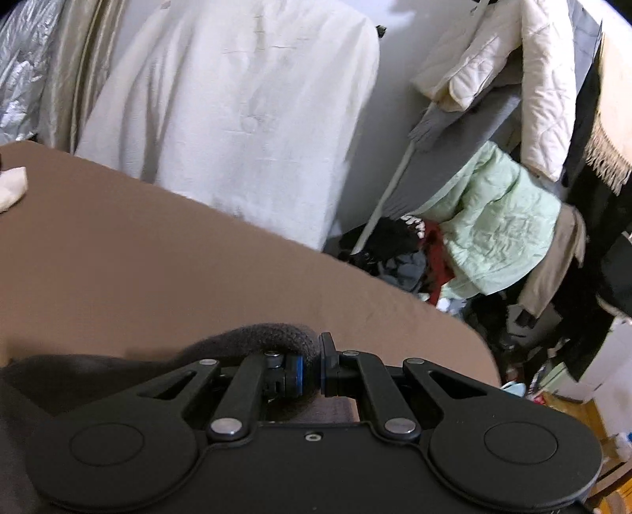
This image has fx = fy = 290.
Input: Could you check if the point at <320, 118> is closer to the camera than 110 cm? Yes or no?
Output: Yes.
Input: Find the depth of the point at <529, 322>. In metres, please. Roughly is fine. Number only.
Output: 0.88
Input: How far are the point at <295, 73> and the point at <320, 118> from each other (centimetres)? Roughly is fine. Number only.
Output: 13
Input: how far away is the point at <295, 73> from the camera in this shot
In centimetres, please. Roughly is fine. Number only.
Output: 59
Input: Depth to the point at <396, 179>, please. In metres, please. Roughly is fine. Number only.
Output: 0.82
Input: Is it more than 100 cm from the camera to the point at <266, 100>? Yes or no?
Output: No.
